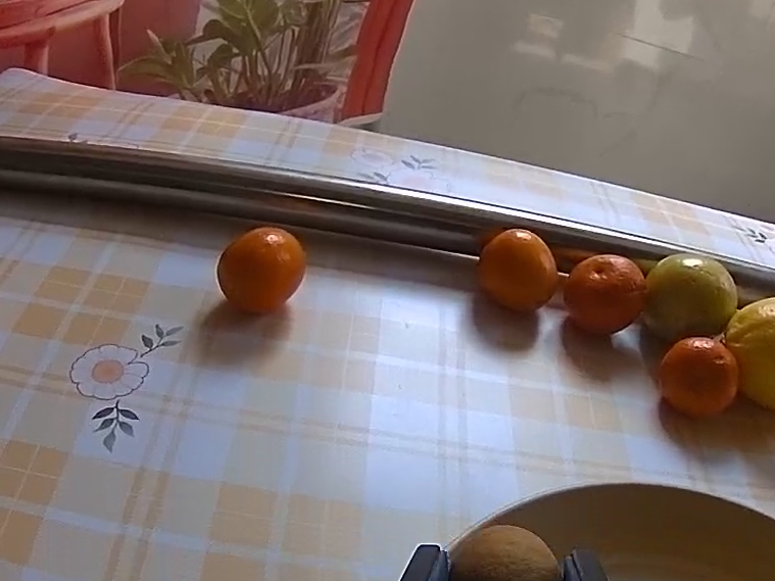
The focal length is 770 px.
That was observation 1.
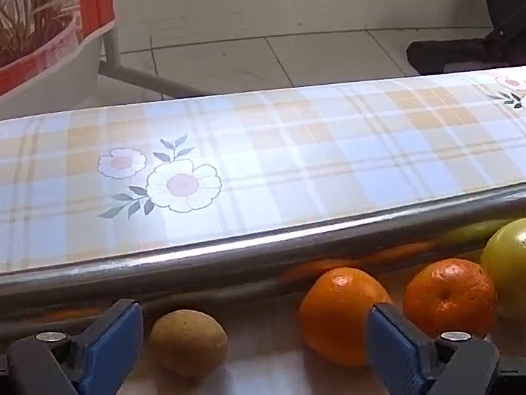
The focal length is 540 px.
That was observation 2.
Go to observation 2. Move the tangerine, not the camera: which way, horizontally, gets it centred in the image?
left
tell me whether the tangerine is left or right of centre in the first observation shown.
left
